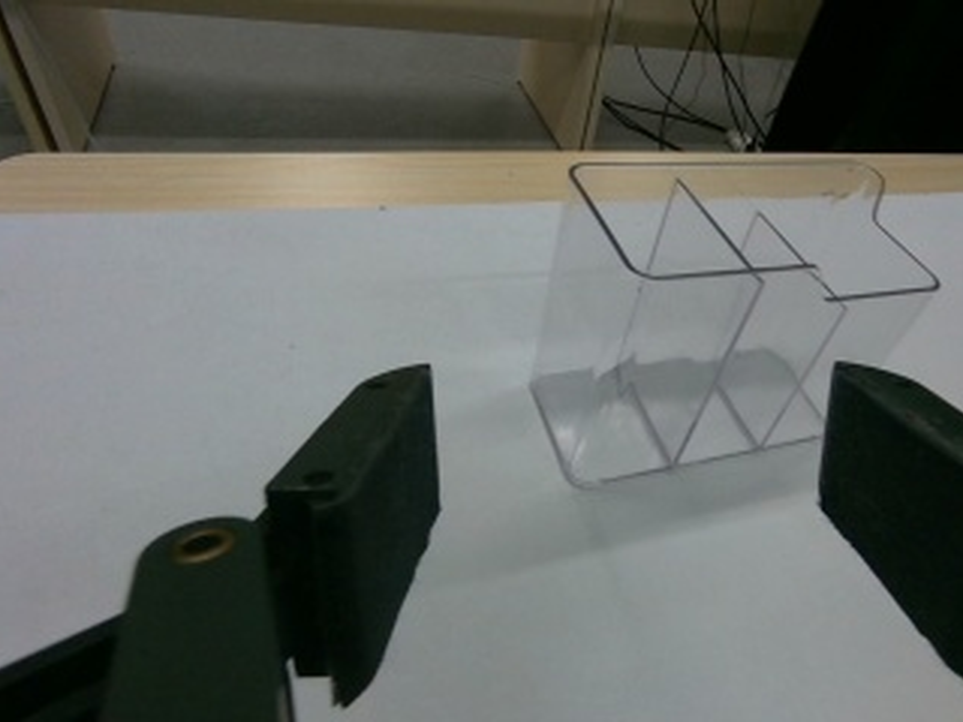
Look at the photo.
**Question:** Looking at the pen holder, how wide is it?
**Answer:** The pen holder is roughly 13.5 cm across.

